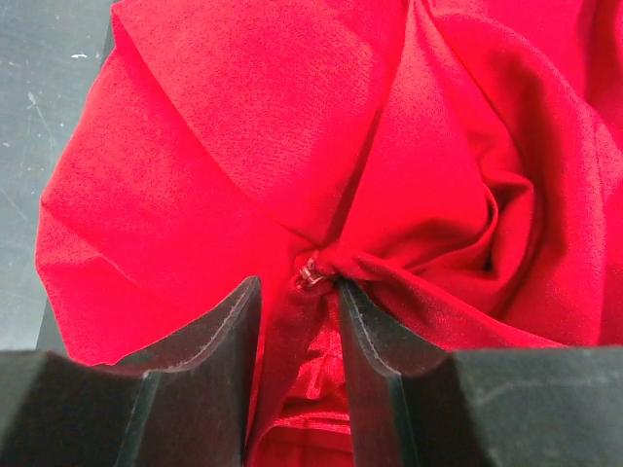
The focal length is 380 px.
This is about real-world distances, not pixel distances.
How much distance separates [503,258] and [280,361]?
0.317 feet

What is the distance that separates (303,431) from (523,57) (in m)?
0.18

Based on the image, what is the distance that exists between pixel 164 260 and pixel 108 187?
42 millimetres

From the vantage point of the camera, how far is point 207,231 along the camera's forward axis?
162 mm

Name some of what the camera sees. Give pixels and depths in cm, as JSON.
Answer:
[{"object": "skirt", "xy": [243, 146], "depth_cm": 15.1}, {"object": "small metal clasp", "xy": [311, 274], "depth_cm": 14.8}]

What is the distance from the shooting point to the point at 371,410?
6.4cm

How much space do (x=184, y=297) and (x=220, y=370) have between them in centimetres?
8.8

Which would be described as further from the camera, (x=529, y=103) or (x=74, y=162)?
(x=74, y=162)

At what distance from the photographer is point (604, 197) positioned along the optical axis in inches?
5.61

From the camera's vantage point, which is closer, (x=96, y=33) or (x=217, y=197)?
(x=217, y=197)

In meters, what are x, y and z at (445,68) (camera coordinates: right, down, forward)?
(0.051, -0.065, 0.148)

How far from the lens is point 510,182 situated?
5.91 inches

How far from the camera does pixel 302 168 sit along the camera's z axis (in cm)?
14.8

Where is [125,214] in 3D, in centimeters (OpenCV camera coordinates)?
(-8.4, -0.9, 16.8)

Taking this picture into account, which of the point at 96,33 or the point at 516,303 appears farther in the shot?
the point at 96,33

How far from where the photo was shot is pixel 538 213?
0.488ft

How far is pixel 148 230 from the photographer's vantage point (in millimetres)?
166

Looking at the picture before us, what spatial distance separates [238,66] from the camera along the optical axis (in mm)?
153
